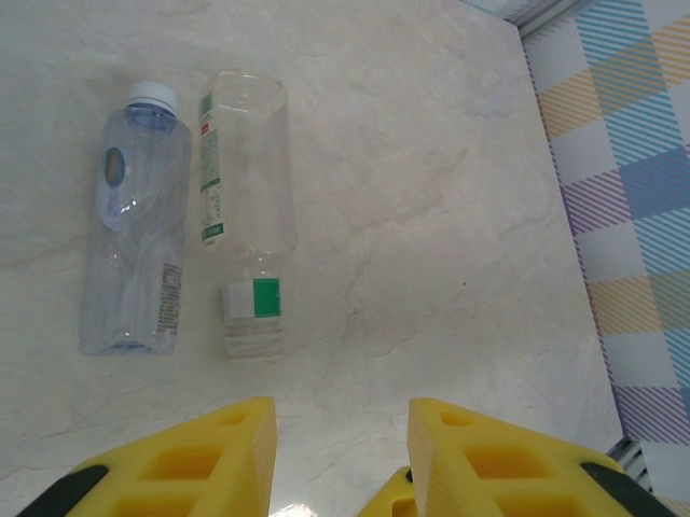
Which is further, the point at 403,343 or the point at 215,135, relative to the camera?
the point at 403,343

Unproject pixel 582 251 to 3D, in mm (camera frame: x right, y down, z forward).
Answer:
(420, -14, 723)

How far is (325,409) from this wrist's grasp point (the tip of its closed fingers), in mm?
281

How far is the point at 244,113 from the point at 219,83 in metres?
0.03

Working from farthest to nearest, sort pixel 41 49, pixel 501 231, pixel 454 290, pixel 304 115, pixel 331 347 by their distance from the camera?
pixel 501 231, pixel 454 290, pixel 304 115, pixel 331 347, pixel 41 49

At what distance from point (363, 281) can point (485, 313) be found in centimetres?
19.1

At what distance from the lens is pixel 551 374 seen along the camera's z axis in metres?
0.57

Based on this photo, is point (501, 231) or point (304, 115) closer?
point (304, 115)

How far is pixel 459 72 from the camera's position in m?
0.59

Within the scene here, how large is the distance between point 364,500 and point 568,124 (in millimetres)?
682

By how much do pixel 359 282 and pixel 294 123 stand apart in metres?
0.16

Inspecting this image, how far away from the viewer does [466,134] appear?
568mm

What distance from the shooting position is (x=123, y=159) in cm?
26.6

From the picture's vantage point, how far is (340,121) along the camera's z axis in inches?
17.20

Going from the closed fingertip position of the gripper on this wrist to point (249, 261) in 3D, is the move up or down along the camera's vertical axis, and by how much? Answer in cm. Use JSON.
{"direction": "up", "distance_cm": 3.4}

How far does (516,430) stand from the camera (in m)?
0.07

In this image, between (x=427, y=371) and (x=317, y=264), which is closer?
(x=317, y=264)

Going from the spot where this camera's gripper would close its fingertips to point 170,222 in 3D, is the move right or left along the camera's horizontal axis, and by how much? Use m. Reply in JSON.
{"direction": "left", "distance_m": 0.109}

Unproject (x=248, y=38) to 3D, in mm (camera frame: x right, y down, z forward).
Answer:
(-84, -206, 390)

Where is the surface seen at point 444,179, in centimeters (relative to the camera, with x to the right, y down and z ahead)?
(13.0, -9.9, 52.0)

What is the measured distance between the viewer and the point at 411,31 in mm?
543

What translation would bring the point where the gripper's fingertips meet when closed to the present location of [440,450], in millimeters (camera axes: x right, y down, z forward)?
(16, -4, -25)

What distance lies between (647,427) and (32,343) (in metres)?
0.82

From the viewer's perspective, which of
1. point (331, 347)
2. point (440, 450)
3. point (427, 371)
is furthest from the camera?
point (427, 371)

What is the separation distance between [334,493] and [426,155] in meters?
0.37

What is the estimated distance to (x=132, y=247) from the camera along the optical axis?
0.25 meters

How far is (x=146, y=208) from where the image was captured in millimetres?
263
